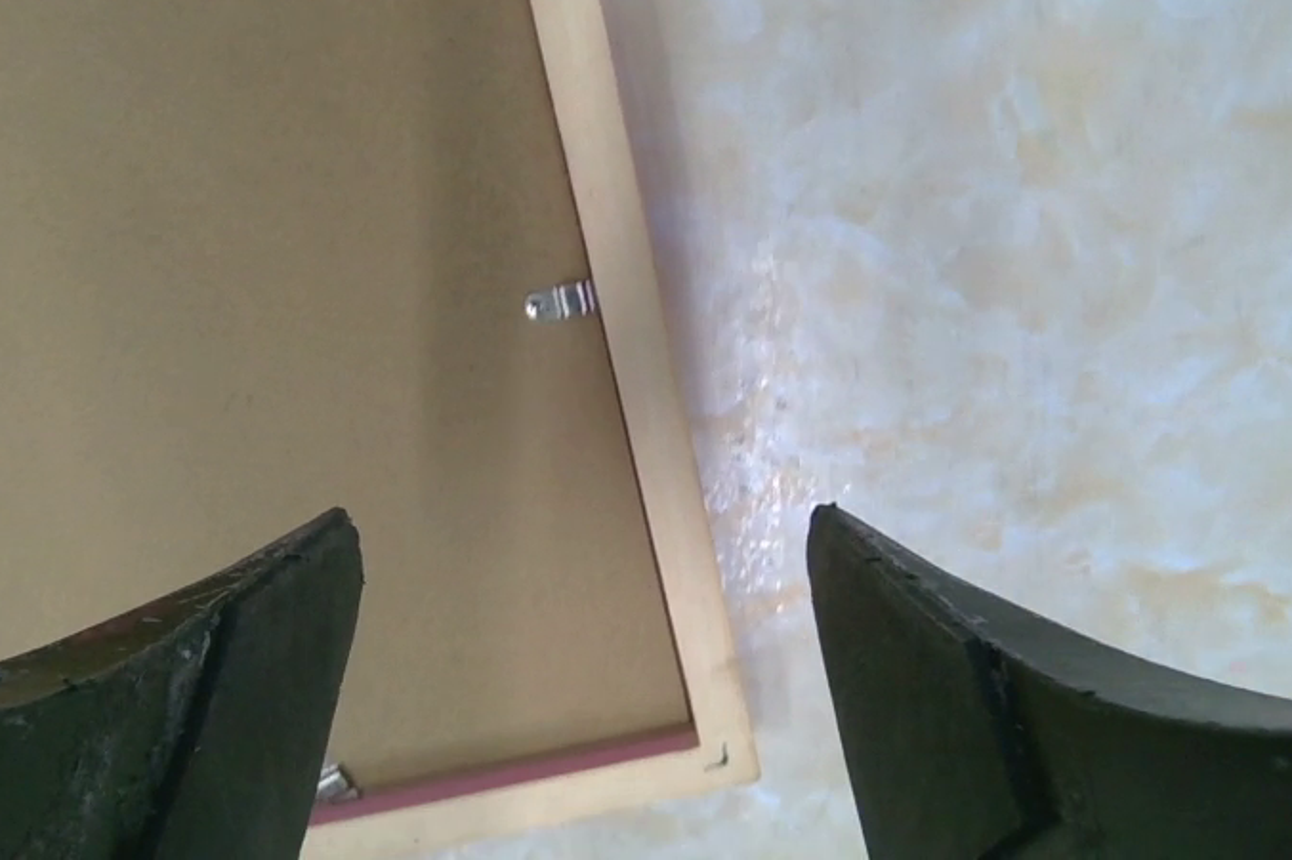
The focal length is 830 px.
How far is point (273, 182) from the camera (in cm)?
20.7
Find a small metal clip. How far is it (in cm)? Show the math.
Position in the image: (562, 302)
Edges: (525, 308), (594, 295)
Size in pixels = sqrt((594 - 525)**2 + (308 - 295)**2) = 70 px
Real size ~ 1.8 cm
Distance from the camera = focal length * real size / size in pixels = 830 * 1.8 / 70 = 21.3 cm
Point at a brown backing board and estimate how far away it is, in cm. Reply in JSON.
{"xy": [186, 216], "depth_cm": 20.8}
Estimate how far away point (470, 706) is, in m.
0.244
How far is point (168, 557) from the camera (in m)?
0.230
